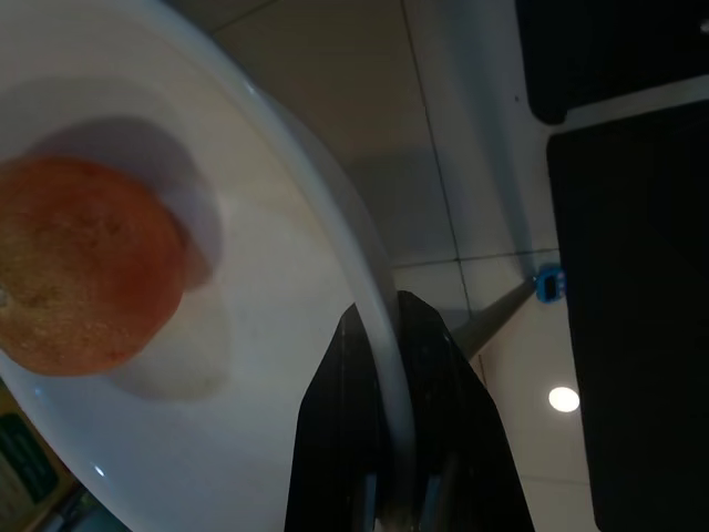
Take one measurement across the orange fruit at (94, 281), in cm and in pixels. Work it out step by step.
Actual size ≈ 6.2 cm
Edge pixels: (94, 163), (94, 372)
Size in pixels = 372 - 163 = 209 px
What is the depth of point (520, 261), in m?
0.837
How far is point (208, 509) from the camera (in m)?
0.148
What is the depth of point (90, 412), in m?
0.163
